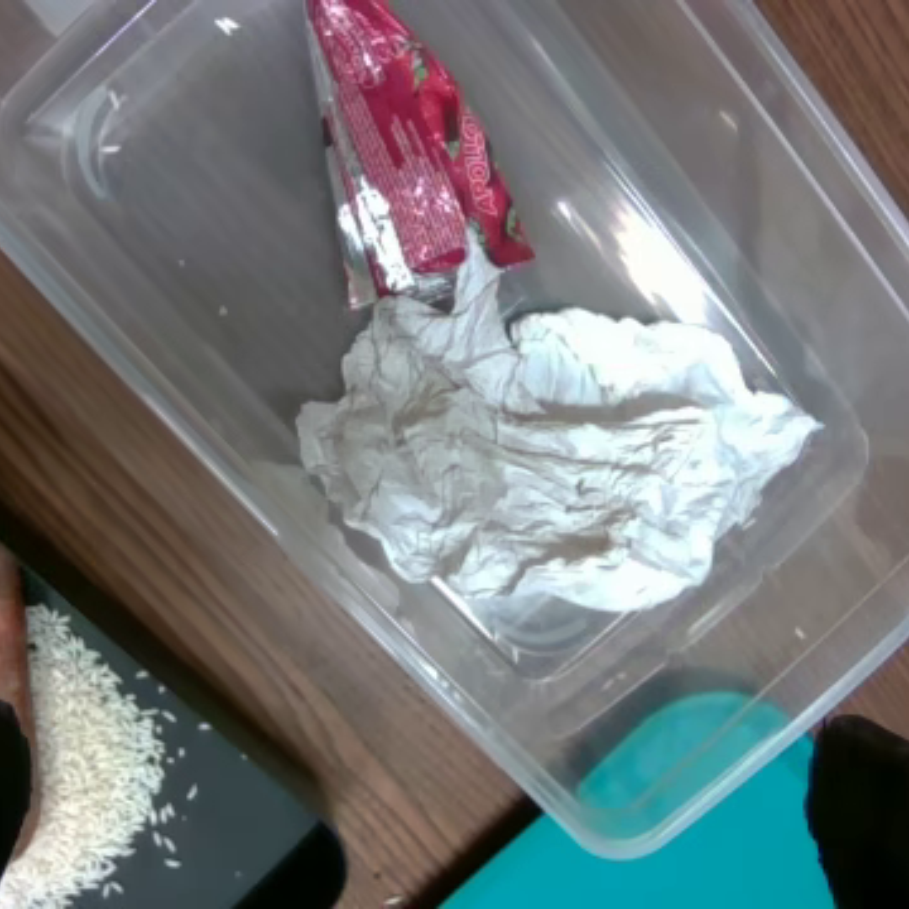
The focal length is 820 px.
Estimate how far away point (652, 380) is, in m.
0.312
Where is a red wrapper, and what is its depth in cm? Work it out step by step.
Pixel: (415, 178)
Opposite edges: (329, 157), (481, 131)
Apparent span = sqrt((481 - 329)^2 + (157 - 131)^2) = 154 px
Real span ≈ 5.3 cm
Depth = focal length * real span / apparent span = 820 * 5.3 / 154 = 28.2 cm
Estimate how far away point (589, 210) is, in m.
0.317
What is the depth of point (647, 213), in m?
0.319
